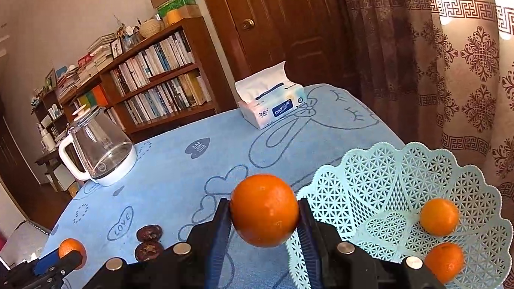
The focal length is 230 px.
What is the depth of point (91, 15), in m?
1.222
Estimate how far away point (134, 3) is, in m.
1.157
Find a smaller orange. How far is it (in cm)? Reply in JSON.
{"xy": [440, 215], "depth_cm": 16.3}
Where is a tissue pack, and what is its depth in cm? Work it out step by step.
Position in the image: (267, 94)
Endpoints: (258, 72), (281, 118)
Size in pixels = sqrt((281 - 258)**2 + (118 - 72)**2) = 51 px
Actual size ~ 10.9 cm
Depth = focal length * actual size / size in pixels = 230 * 10.9 / 51 = 49.2 cm
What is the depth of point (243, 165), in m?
0.391
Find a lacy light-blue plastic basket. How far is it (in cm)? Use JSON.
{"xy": [373, 197], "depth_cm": 23.9}
